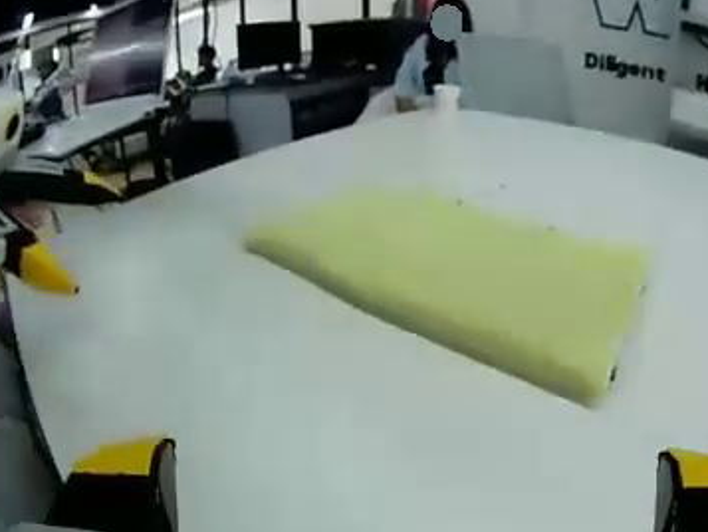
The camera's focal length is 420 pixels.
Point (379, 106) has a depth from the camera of 1.954m.
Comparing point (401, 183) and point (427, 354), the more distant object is point (401, 183).
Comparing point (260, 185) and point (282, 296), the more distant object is point (260, 185).
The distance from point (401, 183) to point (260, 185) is 0.210m.
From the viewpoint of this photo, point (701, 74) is 1.622m away.
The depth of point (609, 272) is 0.313m.
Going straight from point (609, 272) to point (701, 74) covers 2.473m.
